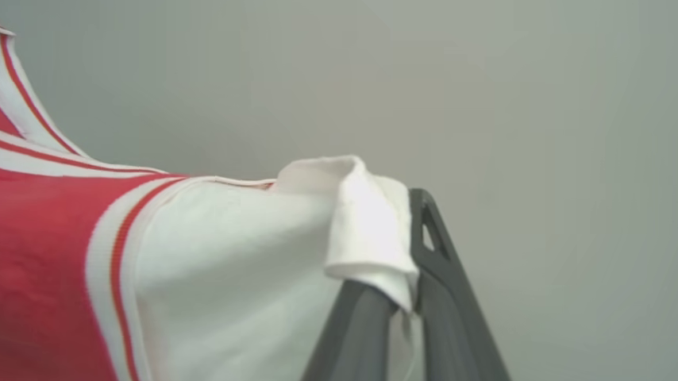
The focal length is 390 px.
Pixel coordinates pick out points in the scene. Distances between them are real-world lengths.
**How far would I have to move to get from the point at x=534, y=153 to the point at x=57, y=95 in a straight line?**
around 28.3 inches

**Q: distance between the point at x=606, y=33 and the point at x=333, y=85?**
around 11.5 inches

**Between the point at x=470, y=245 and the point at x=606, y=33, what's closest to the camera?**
the point at x=606, y=33

